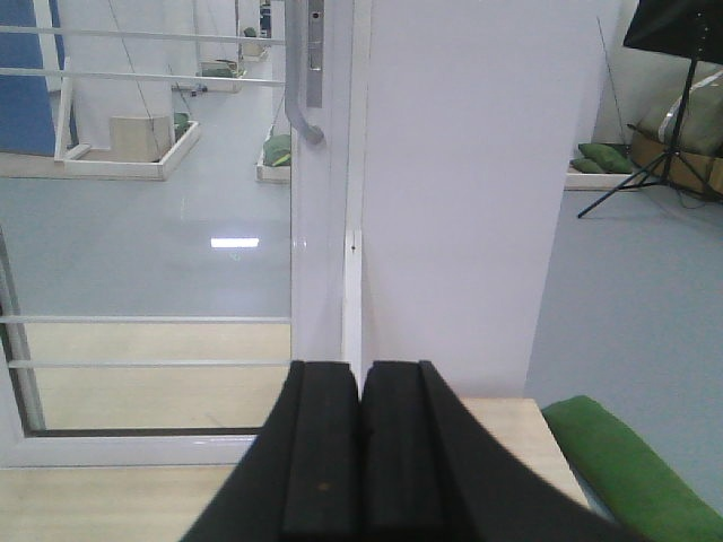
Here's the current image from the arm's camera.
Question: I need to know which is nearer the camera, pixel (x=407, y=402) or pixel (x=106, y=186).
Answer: pixel (x=407, y=402)

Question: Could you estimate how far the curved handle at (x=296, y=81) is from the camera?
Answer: 929 mm

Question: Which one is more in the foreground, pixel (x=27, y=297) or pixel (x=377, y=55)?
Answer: pixel (x=377, y=55)

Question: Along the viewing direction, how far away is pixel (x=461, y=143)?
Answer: 1040 mm

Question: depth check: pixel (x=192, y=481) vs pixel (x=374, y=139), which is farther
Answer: pixel (x=192, y=481)

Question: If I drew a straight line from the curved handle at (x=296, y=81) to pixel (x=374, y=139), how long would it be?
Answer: 178 mm

